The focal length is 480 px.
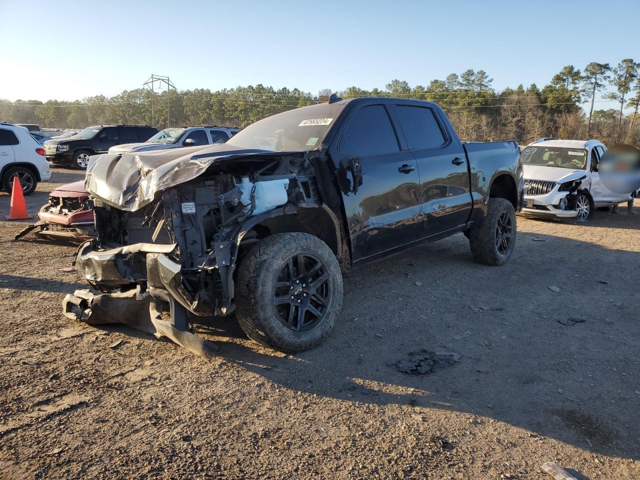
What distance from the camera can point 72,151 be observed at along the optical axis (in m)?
19.1

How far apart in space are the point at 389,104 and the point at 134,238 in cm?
283

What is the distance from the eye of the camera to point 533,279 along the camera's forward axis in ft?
19.8

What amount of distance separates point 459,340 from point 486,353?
27 cm

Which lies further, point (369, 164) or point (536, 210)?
point (536, 210)

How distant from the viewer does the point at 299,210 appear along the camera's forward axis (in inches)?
152

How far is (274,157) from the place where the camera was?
3654 mm

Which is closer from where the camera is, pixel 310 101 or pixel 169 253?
pixel 169 253

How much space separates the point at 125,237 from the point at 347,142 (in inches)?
85.4

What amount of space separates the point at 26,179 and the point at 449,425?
1308 cm

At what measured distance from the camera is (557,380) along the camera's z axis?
3469 millimetres

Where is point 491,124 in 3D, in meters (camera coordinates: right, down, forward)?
(19.43, -13.04, 54.41)

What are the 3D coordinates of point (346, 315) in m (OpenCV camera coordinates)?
(0.25, 0.73, 4.61)

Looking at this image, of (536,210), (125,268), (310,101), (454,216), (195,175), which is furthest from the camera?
(310,101)

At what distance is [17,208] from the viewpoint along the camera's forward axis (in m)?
9.34

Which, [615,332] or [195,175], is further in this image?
[615,332]

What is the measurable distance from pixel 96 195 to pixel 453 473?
341 cm

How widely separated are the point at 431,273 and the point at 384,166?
2.11 metres

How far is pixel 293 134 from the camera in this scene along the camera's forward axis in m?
4.61

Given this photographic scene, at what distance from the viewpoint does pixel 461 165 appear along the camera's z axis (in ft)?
18.5

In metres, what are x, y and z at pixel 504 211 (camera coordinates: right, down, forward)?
(2.46, -0.38, 6.40)

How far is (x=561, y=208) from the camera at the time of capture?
35.1 feet

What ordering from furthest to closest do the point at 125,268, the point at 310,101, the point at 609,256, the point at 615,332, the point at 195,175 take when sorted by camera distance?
1. the point at 310,101
2. the point at 609,256
3. the point at 615,332
4. the point at 125,268
5. the point at 195,175
